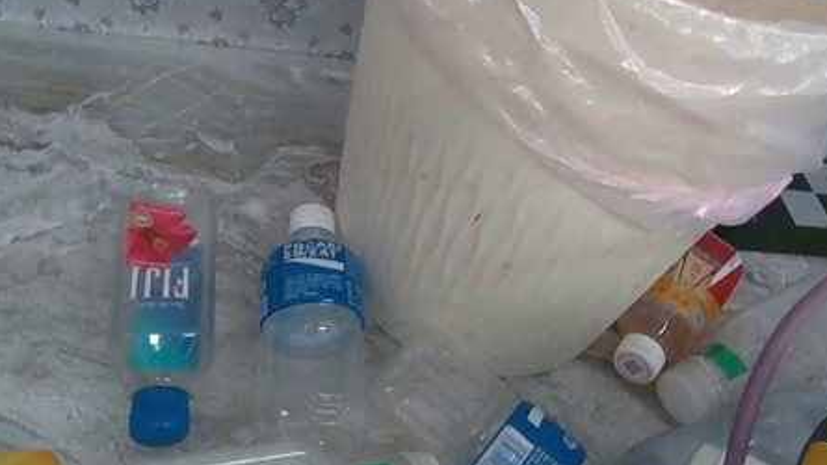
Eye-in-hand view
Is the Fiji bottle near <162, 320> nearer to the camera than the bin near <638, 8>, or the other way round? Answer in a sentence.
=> In the comparison between the bin near <638, 8> and the Fiji bottle near <162, 320>, the closer to the camera is the bin.
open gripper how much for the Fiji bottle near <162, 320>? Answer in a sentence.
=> The span of the Fiji bottle near <162, 320> from edge to edge is 52 mm.
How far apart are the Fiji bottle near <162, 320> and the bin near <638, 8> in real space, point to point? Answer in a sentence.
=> The direct distance between the Fiji bottle near <162, 320> and the bin near <638, 8> works out to 290 mm.
